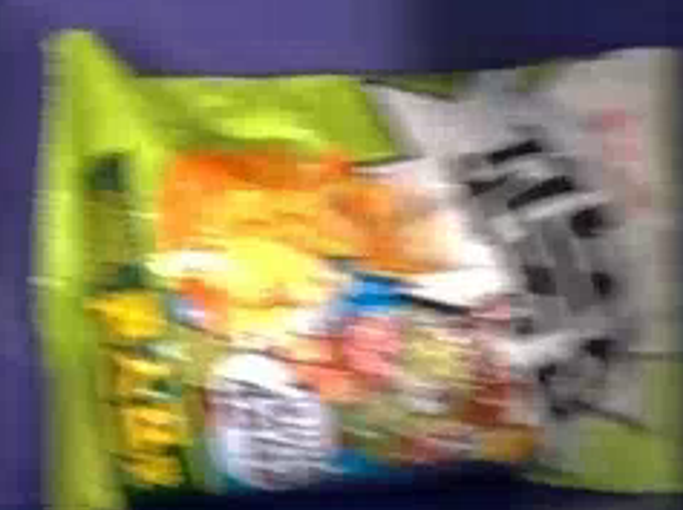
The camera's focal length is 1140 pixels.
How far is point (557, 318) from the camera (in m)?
0.398
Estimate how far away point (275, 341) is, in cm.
37.1
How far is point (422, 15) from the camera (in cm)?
44.0
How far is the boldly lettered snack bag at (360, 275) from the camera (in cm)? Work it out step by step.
Real size ~ 14.2 cm
Edges: (356, 79), (365, 479)
Size in pixels = sqrt((365 - 356)**2 + (479 - 79)**2) = 400 px
Depth = focal length * real size / size in pixels = 1140 * 14.2 / 400 = 40.5 cm
